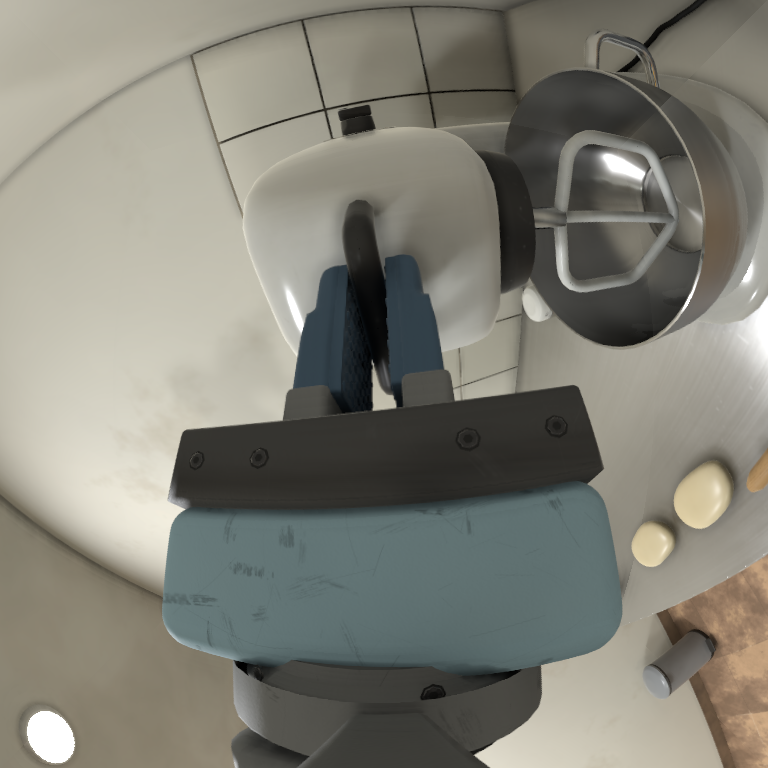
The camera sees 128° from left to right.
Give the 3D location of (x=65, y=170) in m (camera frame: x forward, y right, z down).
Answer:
(0.277, -0.466, -0.312)

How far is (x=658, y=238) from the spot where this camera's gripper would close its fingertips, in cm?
22.6

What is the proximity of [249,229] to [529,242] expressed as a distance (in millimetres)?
132

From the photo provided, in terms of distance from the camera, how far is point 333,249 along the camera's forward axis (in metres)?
0.128

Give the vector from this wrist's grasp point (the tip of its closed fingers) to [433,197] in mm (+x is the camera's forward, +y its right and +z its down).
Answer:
(-10, 21, -39)

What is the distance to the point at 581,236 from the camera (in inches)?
11.18

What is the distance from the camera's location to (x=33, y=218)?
0.959 feet

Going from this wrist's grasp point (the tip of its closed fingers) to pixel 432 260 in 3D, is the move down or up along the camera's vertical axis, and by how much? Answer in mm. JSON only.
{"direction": "up", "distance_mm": 18}

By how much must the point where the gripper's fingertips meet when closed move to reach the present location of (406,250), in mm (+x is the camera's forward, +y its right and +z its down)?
(2, 11, -21)

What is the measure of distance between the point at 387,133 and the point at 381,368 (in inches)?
4.85

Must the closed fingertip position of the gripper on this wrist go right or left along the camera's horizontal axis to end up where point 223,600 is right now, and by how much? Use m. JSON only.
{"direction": "left", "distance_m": 0.028}

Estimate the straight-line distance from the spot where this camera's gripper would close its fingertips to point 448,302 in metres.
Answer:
0.037

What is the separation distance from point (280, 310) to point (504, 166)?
133 millimetres

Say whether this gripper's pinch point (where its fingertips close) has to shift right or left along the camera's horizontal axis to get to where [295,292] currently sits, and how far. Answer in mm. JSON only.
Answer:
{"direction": "left", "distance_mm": 36}

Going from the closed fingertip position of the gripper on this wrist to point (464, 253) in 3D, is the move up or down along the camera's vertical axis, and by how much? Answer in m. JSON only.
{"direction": "up", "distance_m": 0.022}

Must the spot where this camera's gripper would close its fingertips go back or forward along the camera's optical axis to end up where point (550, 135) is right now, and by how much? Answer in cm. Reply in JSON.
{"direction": "forward", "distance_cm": 9.7}

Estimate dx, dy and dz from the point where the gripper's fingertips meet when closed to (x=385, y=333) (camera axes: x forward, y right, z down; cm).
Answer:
(-1.0, 0.3, 1.5)

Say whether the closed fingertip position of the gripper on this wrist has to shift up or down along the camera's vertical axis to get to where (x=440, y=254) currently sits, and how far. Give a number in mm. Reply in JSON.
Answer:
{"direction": "up", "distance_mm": 20}

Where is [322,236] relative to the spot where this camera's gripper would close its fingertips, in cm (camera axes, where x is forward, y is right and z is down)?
(-0.3, -2.2, -2.5)

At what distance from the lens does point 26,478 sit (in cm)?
58.0
